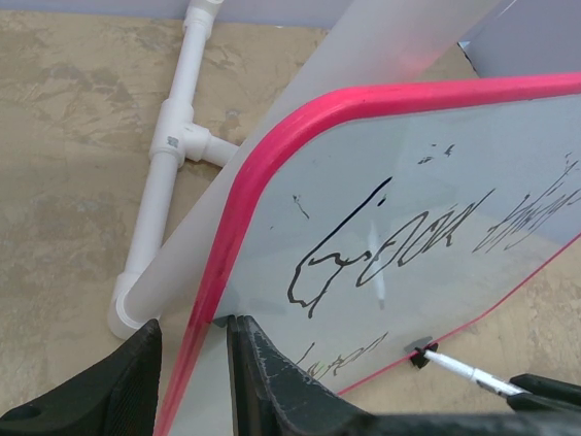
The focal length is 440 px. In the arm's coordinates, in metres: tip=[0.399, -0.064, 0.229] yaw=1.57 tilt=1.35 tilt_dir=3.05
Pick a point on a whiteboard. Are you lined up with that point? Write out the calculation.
Whiteboard: at (416, 190)
Where the gripper would land if lowered straight down: (201, 324)
Error right in the image ≈ 0.058 m
Error up in the image ≈ 0.038 m
Image right, in the arm's axes = (cos(yaw), sin(yaw)) = (cos(1.57), sin(1.57)) = (0.001, 1.000)
Image up, in the arm's axes = (-sin(yaw), cos(yaw)) = (-1.000, 0.001)
Move = error right * image right + error up * image up = 0.058 * (0.001, 1.000) + 0.038 * (-1.000, 0.001) = (-0.038, 0.058) m
Goal = tip + move = (0.399, -0.064) + (-0.038, 0.058) = (0.361, -0.006) m
Length of the move = sqrt((-0.038)^2 + 0.058^2) = 0.069 m
Lined up (within 0.02 m)? 0.069 >= 0.02, so no
